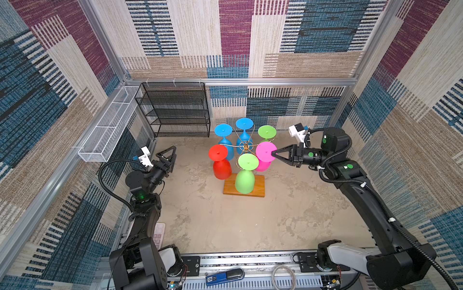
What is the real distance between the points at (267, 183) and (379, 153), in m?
0.530
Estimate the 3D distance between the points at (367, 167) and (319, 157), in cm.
51.4
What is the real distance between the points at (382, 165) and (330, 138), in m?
0.484
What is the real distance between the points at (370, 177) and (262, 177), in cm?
52.0
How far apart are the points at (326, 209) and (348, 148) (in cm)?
49.5
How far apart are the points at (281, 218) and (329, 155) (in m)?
0.434
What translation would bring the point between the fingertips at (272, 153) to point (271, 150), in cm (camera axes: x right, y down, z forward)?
-0.3, -1.1, 0.0
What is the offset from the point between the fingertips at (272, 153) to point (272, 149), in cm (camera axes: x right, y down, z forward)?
0.1, -1.4, 0.3
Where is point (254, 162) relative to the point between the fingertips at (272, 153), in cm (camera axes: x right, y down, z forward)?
-6.1, 3.2, 1.6
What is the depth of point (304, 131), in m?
0.628
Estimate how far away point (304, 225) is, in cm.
85.5
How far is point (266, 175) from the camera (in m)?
1.016
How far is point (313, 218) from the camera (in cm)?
87.0
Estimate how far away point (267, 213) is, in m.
0.884
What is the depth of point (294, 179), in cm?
100.4
